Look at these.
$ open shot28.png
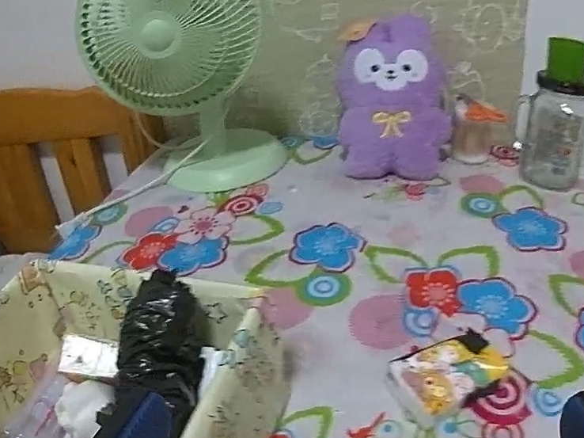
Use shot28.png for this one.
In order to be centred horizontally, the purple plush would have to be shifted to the left.
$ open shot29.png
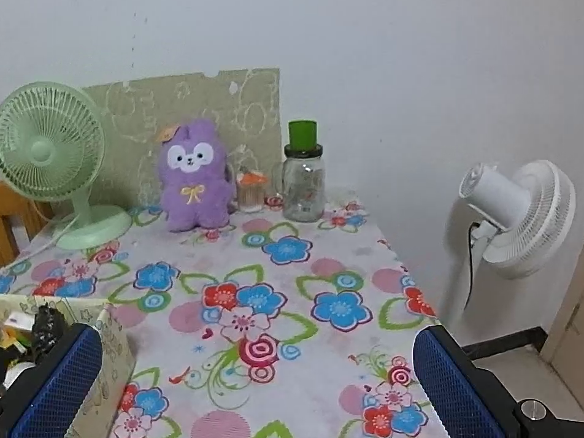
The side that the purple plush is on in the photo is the left.
